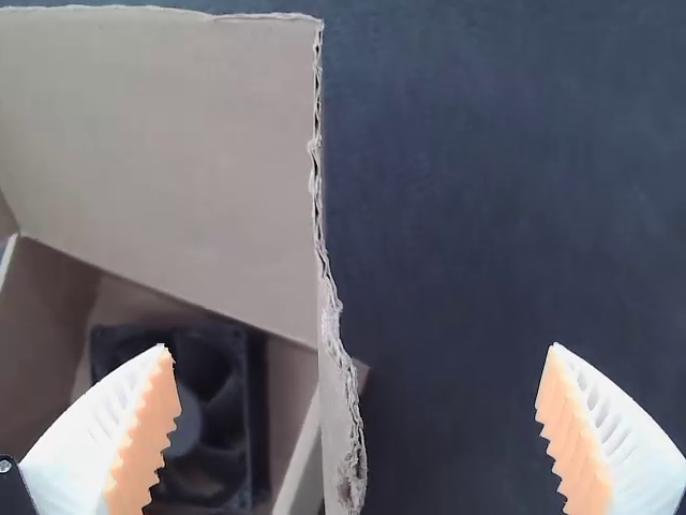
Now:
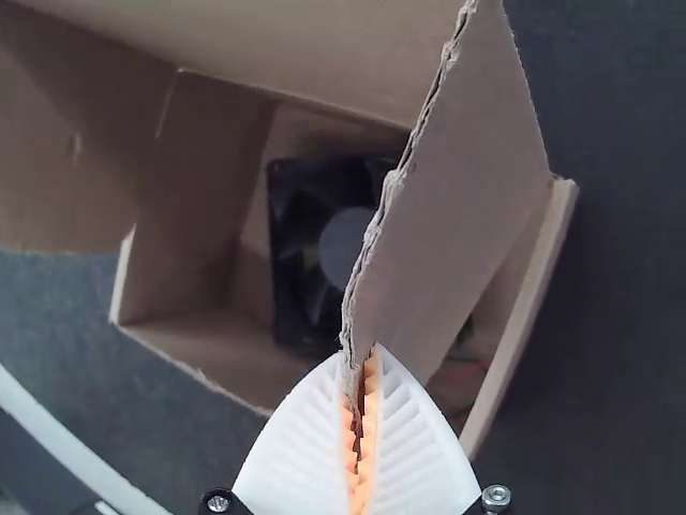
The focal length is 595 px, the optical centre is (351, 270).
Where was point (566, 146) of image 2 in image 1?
[354, 313]
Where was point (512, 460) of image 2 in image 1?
out of view
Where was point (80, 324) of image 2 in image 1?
out of view
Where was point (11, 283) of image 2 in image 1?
out of view
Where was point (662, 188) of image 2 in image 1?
[452, 344]
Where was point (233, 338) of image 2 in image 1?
hidden
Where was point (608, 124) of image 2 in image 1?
[396, 289]
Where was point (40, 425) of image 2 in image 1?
out of view
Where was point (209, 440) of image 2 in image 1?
out of view
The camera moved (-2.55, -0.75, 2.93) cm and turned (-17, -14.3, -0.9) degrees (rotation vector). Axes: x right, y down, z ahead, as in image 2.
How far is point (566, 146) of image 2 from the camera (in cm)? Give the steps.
Same point in image 1: (354, 313)
Lens distortion: too large to triangulate
Depth ≈ 26.1 cm
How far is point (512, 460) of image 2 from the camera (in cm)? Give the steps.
Same point in image 1: out of view, so can't triangulate
Depth ≈ 27.9 cm
